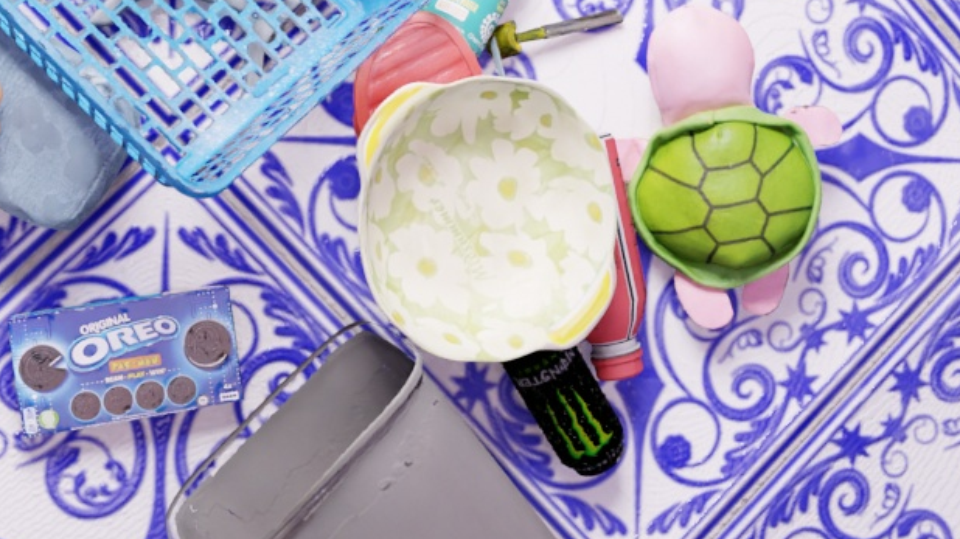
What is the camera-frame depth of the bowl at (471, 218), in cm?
95.1
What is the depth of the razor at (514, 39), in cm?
104.6
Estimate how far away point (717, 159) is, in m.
1.00
